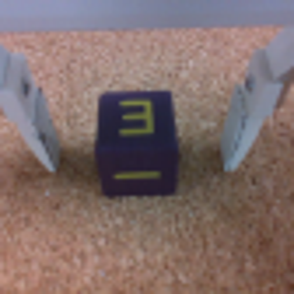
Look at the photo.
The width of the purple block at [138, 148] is 3 cm.
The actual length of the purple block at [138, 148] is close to 5 cm.
